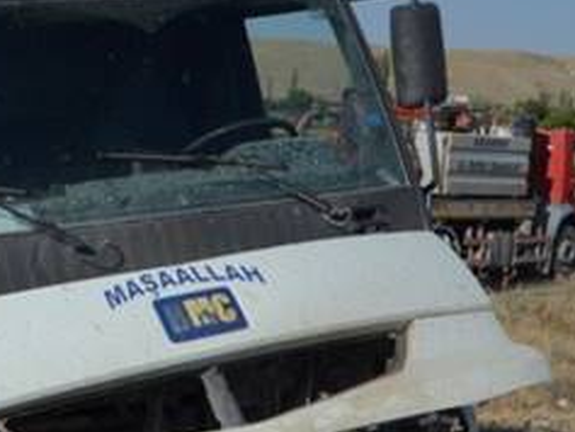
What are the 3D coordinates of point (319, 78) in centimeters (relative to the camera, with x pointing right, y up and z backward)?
(10, 47, -583)

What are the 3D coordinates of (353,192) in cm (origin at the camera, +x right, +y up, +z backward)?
(21, 7, -550)

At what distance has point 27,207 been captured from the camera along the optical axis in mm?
4950

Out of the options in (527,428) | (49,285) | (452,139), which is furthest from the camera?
(452,139)

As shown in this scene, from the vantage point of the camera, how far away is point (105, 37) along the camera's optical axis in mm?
5438

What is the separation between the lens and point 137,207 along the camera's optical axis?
200 inches

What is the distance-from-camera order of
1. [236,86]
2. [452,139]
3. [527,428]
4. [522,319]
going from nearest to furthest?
[236,86], [527,428], [522,319], [452,139]

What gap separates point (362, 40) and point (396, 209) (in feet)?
2.30

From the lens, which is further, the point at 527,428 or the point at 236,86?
the point at 527,428

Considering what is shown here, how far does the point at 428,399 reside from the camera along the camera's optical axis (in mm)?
4926

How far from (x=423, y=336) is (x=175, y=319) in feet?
2.70

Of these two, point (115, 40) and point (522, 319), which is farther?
point (522, 319)

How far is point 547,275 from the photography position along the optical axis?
26044 millimetres

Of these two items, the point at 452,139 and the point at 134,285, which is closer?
the point at 134,285

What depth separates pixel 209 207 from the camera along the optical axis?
5.18 m

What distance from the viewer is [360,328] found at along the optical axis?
4972 millimetres

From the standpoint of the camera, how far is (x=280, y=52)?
5.83 m

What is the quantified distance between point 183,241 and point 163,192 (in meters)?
0.23

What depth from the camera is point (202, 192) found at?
17.2 feet

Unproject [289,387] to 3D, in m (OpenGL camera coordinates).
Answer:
(0.01, -0.51, -5.05)

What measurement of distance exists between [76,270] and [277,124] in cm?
109

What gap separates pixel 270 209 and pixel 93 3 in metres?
0.90

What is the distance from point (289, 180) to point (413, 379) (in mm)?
813
